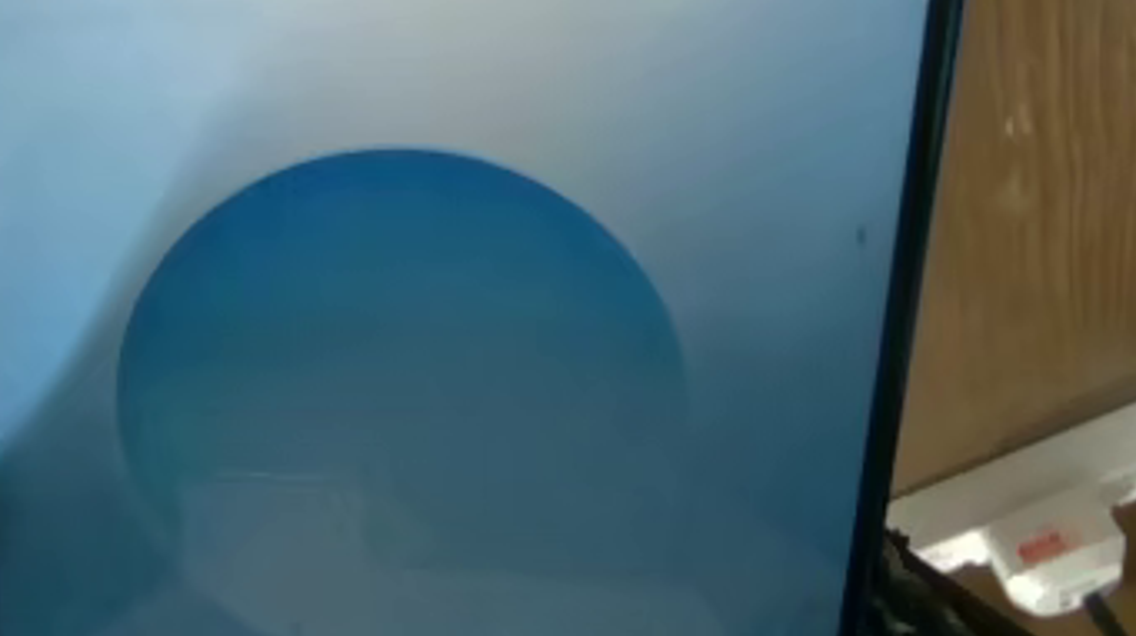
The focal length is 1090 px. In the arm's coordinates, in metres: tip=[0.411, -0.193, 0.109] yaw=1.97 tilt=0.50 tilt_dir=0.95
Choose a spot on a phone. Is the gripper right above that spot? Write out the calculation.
Phone: pixel (404, 31)
Spot straight below the gripper: (420, 594)
Gap right in the image ≈ 0.004 m
Gap up in the image ≈ 0.047 m
Image right, in the arm's axes = (cos(yaw), sin(yaw)) = (cos(1.97), sin(1.97)) = (-0.389, 0.921)
Image up, in the arm's axes = (-sin(yaw), cos(yaw)) = (-0.921, -0.389)
Move = gap right * image right + gap up * image up = 0.004 * (-0.389, 0.921) + 0.047 * (-0.921, -0.389) = (-0.045, -0.015) m
New position = tip + move = (0.411, -0.193) + (-0.045, -0.015) = (0.366, -0.208) m
Distance to move = sqrt((-0.045)^2 + (-0.015)^2) = 0.047 m
Lined up (within 0.02 m)? 0.047 >= 0.02, so no
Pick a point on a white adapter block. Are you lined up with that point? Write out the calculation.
White adapter block: pixel (1017, 514)
Spot straight below the gripper: (420, 594)
Gap right in the image ≈ 0.284 m
Gap up in the image ≈ -0.330 m, after correcting for the viewing angle (in raw pixels, the point is above the landing spot)
Image right, in the arm's axes = (cos(yaw), sin(yaw)) = (cos(1.97), sin(1.97)) = (-0.389, 0.921)
Image up, in the arm's axes = (-sin(yaw), cos(yaw)) = (-0.921, -0.389)
Move = gap right * image right + gap up * image up = 0.284 * (-0.389, 0.921) + (-0.330) * (-0.921, -0.389) = (0.193, 0.390) m
New position = tip + move = (0.411, -0.193) + (0.193, 0.390) = (0.604, 0.197) m
Distance to move = sqrt(0.193^2 + 0.390^2) = 0.435 m
Lined up (within 0.02 m)? 0.435 >= 0.02, so no
